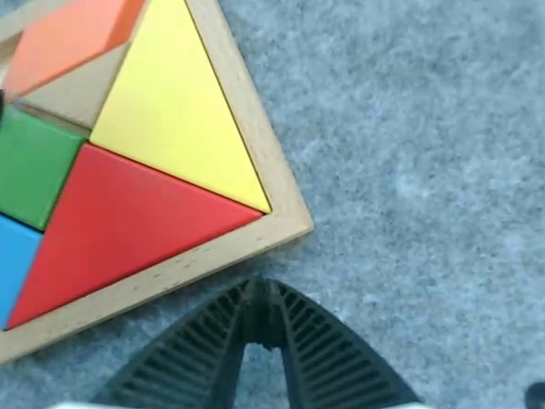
Does point <488, 246> fall at a range of less than 8cm from the camera? No
For the log: distance between point <99, 171> and point <179, 59>? No need to be exact. 5cm
Depth estimate for point <367, 237>, please. No need to be exact. 13cm
